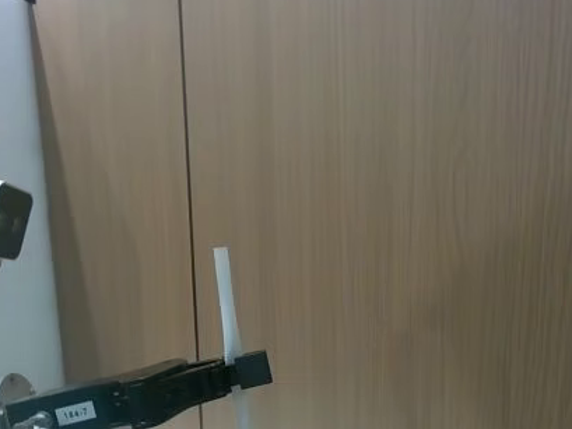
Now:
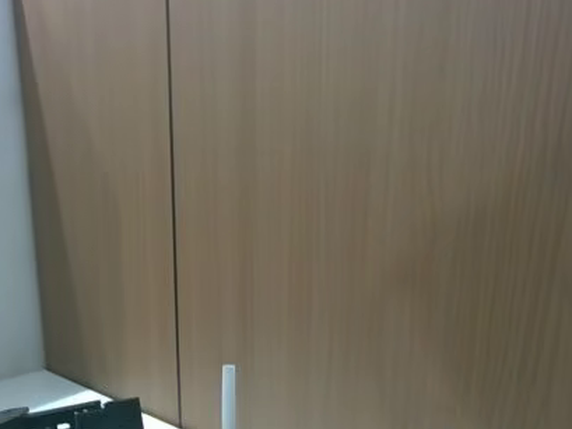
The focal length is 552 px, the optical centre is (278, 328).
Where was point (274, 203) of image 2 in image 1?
[295, 241]
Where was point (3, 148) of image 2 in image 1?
hidden
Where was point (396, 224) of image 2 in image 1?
[422, 261]
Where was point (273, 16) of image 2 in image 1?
[289, 55]
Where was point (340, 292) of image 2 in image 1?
[365, 332]
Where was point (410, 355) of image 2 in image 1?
[441, 396]
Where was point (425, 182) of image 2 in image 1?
[452, 218]
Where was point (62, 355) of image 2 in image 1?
hidden
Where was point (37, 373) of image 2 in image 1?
hidden
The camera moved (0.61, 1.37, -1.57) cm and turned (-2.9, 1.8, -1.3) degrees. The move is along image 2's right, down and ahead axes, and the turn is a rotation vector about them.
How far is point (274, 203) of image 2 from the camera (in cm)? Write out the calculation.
In image 1: (295, 241)
Lens distortion: small
Corrected for the turn = (295, 241) rotated by (2.9, -1.8, 1.3) degrees = (280, 212)
Parallax in y = 212 - 203 = 9 px, too small to triangulate
Depth ~ 57.2 cm
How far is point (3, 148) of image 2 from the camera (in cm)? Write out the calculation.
In image 1: hidden, so can't triangulate
Depth ~ 84.5 cm
